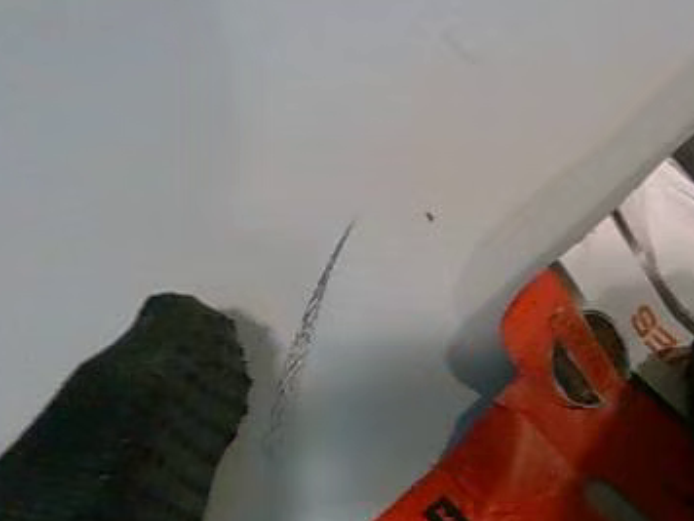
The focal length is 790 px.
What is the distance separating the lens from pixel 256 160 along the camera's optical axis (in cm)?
12.3

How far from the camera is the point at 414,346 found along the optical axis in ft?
0.36

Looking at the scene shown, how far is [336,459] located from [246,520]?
0.043 ft

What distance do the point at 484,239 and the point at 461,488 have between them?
0.145 ft

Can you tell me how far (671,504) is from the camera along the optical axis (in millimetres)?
87

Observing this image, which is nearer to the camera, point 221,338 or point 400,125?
point 221,338

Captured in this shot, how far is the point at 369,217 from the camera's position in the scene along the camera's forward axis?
12.0cm

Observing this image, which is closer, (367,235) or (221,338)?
(221,338)

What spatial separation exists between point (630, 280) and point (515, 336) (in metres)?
0.02

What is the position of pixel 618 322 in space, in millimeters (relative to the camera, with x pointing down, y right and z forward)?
(8, 35, 100)

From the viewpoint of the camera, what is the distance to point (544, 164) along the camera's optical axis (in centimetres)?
12.6

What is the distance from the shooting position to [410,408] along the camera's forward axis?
105 millimetres

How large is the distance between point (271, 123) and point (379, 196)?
21 mm

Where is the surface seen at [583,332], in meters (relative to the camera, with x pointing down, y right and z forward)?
(0.009, 0.030, 0.099)

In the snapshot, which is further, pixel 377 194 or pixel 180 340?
pixel 377 194

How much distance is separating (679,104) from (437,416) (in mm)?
71

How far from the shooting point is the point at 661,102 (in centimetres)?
13.2

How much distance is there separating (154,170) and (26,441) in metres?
0.06

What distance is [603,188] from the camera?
126 mm

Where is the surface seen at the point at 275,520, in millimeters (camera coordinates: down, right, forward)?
(32, -9, 97)

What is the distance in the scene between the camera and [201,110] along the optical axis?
127 mm
